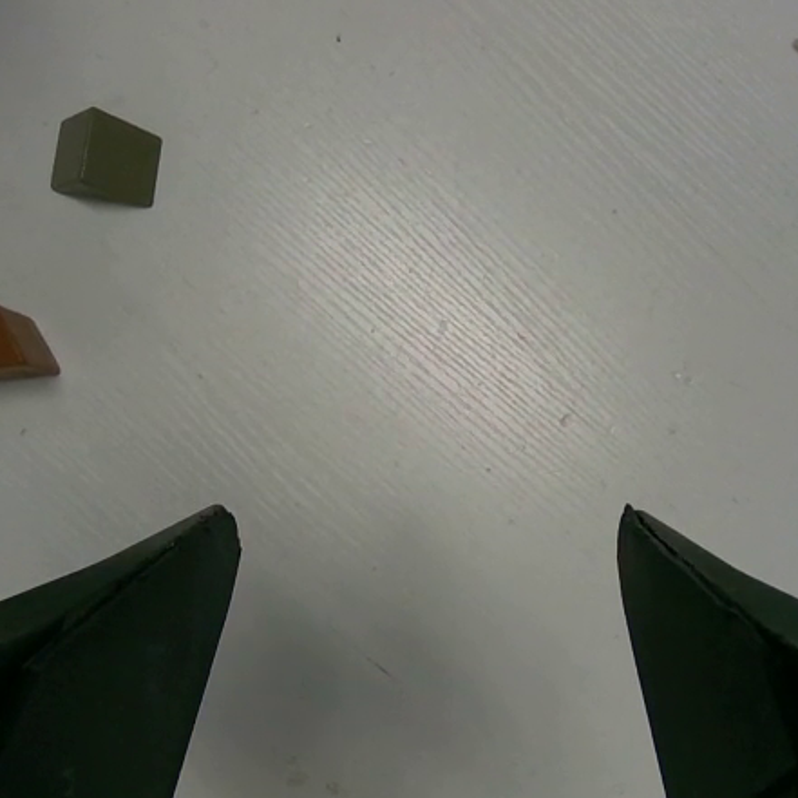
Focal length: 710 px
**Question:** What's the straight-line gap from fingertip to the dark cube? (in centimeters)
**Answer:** 21.5

